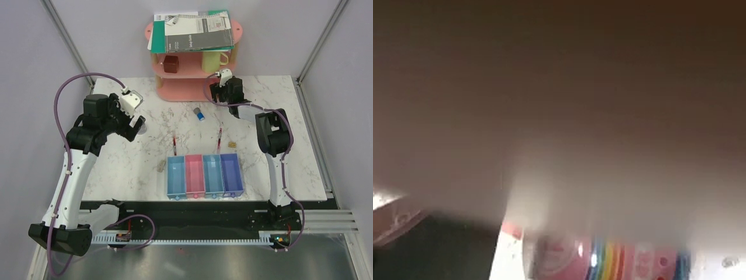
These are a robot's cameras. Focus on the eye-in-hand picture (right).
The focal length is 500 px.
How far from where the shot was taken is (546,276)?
125 millimetres

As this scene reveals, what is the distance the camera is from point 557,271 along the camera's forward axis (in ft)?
0.40

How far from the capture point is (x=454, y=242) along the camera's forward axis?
0.11 metres

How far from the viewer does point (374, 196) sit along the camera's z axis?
20.0cm
